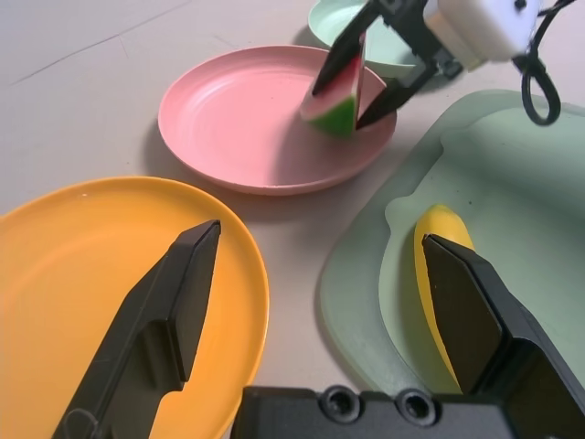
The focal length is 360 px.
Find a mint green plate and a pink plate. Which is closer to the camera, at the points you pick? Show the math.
Mint green plate: at (388, 48), depth: about 39.8 cm
Pink plate: at (247, 127), depth: about 32.4 cm
Compare the depths: 32.4 < 39.8
Closer: pink plate
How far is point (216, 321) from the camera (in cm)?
21.5
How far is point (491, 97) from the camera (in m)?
0.34
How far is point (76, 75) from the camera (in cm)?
38.7
